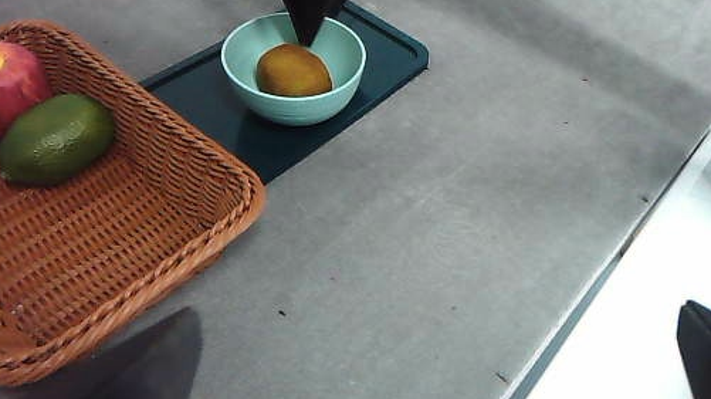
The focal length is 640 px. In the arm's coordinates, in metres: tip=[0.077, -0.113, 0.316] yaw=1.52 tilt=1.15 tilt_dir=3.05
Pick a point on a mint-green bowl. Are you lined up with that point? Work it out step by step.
Mint-green bowl: pixel (283, 110)
Where the gripper would land if it went straight down: below the picture
Offset right in the picture ≈ -0.114 m
Offset up in the picture ≈ 0.349 m
Picture right, in the arm's axes = (cos(yaw), sin(yaw)) = (cos(1.52), sin(1.52)) = (0.051, 0.999)
Picture up, in the arm's axes = (-sin(yaw), cos(yaw)) = (-0.999, 0.051)
Move = offset right × picture right + offset up × picture up = -0.114 × (0.051, 0.999) + 0.349 × (-0.999, 0.051) = (-0.354, -0.096) m
Goal = tip + move = (0.077, -0.113) + (-0.354, -0.096) = (-0.277, -0.209) m
Distance to move = √((-0.354)² + (-0.096)²) = 0.367 m
Lined up (within 0.02 m)? 0.367 ≥ 0.02, so no
